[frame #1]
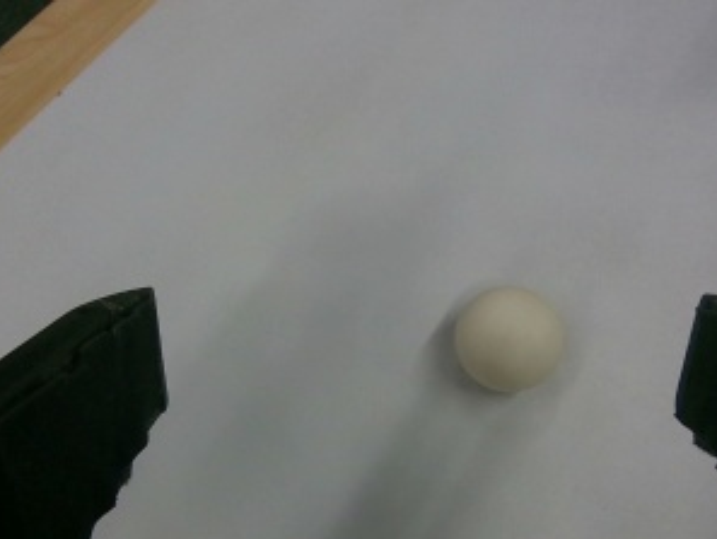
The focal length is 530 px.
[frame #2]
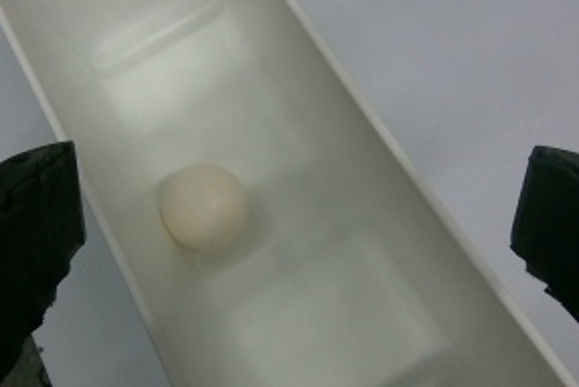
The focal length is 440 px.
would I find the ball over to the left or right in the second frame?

left

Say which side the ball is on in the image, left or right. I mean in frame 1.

right

